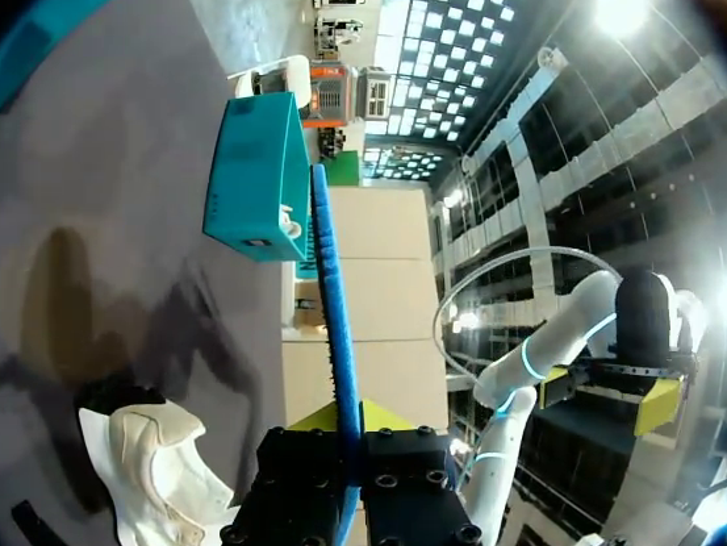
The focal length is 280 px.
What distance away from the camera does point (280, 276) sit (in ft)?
3.457

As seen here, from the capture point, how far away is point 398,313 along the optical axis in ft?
8.060

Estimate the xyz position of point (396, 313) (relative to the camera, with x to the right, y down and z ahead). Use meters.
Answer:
(0.295, 0.362, 2.456)

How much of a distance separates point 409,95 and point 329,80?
508.0cm

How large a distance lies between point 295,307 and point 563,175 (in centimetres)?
567.6

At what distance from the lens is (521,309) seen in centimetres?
543.4

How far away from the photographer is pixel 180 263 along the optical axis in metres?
0.347

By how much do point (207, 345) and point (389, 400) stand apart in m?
2.012

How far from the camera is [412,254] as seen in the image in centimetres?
267.6

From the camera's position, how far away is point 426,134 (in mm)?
7715

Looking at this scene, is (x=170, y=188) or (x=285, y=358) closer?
(x=170, y=188)

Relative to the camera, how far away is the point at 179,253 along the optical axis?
1.130ft

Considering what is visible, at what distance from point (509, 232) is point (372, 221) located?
476.1 cm

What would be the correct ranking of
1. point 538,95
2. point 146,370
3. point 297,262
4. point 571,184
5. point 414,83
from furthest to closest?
point 414,83
point 538,95
point 571,184
point 297,262
point 146,370

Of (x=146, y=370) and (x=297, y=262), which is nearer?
(x=146, y=370)

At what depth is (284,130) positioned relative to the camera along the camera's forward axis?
1.465 feet

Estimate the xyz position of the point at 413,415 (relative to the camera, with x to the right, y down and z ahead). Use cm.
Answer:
(42.8, 117.7, 208.2)
